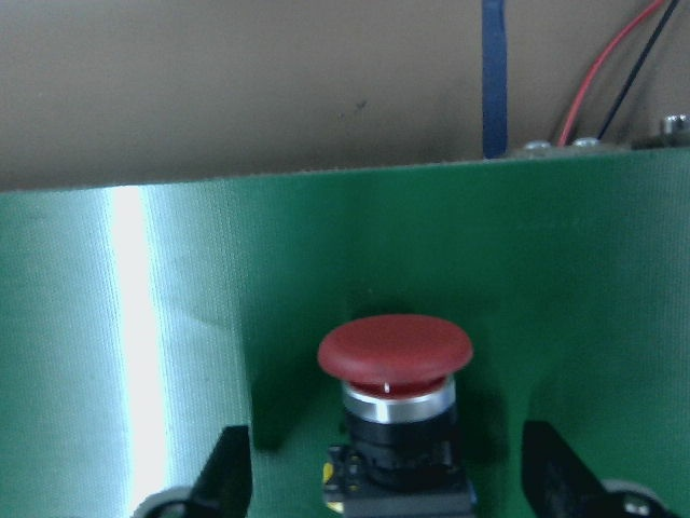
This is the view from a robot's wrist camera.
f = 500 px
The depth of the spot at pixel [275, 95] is 8.3 in.
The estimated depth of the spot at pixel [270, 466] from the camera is 6.1 in.
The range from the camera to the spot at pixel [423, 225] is 5.8 in.
